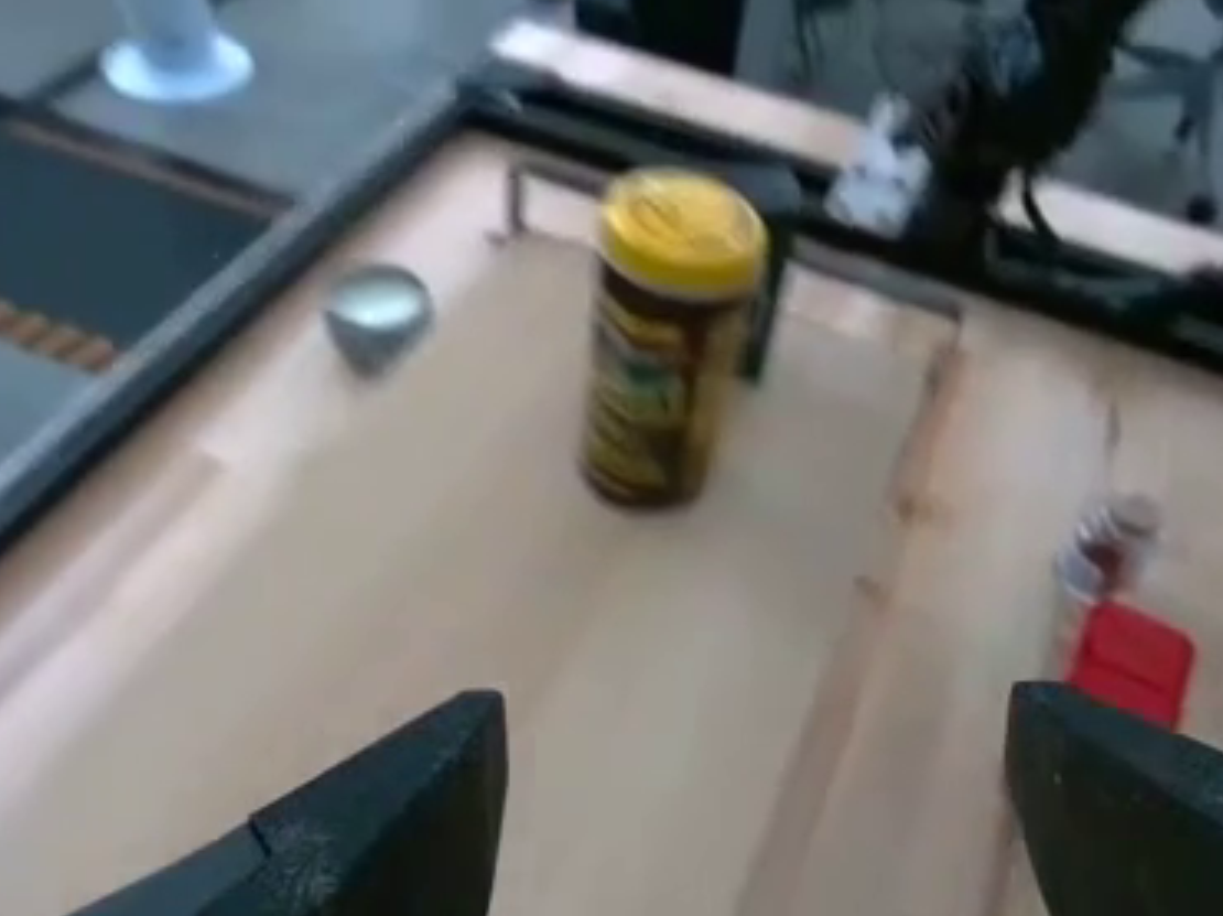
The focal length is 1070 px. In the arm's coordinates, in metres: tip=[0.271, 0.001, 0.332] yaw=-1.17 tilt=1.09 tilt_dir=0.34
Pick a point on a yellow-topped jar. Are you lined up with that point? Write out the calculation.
Yellow-topped jar: at (682, 233)
Spot straight below the gripper: below the picture
Gap right in the picture ≈ 0.010 m
Gap up in the picture ≈ 0.217 m
Picture right, in the arm's axes = (cos(yaw), sin(yaw)) = (cos(-1.17), sin(-1.17)) = (0.390, -0.921)
Picture up, in the arm's axes = (-sin(yaw), cos(yaw)) = (0.921, 0.390)
Move = gap right × picture right + gap up × picture up = 0.010 × (0.390, -0.921) + 0.217 × (0.921, 0.390) = (0.204, 0.075) m
Target = tip + move = (0.271, 0.001) + (0.204, 0.075) = (0.475, 0.076) m
Length of the move = √(0.204² + 0.075²) = 0.217 m
Lined up (within 0.02 m)? 0.217 ≥ 0.02, so no
